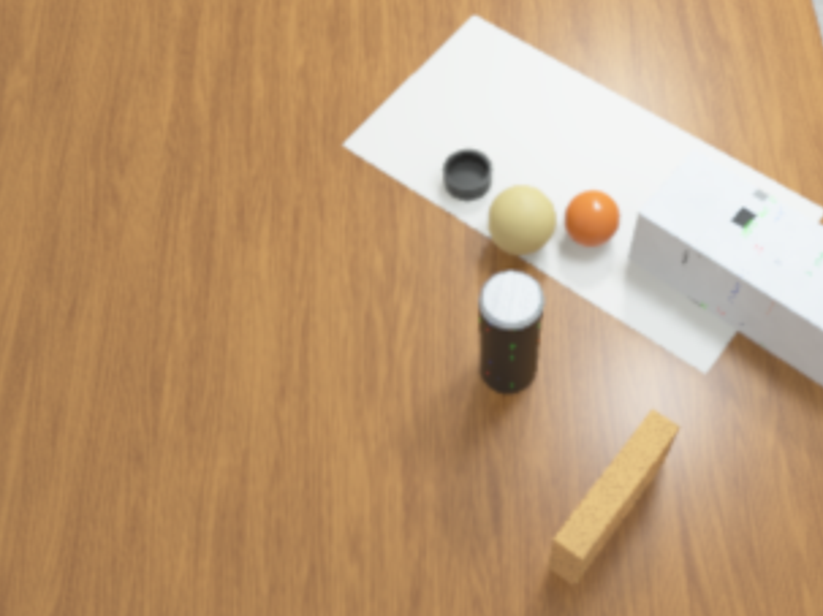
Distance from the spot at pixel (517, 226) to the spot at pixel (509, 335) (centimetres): 15.9 cm
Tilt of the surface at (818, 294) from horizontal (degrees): 0°
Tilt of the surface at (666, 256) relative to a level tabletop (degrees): 90°
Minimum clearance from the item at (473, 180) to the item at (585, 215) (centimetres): 8.3 cm
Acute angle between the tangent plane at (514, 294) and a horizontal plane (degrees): 0°
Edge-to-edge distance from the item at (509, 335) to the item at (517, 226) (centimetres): 8.3 cm
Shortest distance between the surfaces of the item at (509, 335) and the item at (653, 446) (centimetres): 10.9 cm
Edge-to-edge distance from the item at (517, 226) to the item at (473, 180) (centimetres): 3.0 cm
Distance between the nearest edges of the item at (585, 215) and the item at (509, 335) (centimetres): 11.5 cm
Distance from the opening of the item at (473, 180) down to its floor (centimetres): 1.5 cm
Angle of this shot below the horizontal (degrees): 60°
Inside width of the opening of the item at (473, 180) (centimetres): 4.2 cm
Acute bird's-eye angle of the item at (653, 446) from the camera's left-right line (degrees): 51°
